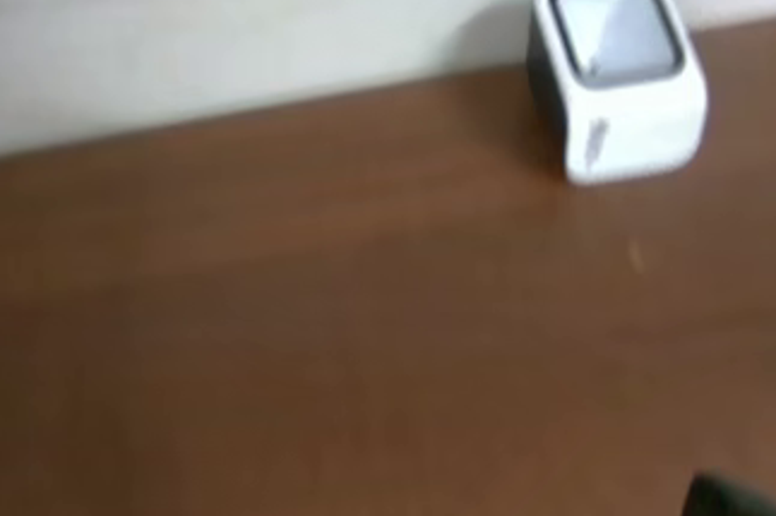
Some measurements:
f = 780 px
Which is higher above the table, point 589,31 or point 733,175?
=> point 589,31
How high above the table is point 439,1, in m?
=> 0.071m
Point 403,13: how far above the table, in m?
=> 0.065m
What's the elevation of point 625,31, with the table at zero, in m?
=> 0.080m
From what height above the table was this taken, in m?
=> 0.404m
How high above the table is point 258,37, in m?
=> 0.067m
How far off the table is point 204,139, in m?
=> 0.000m
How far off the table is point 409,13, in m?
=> 0.064m
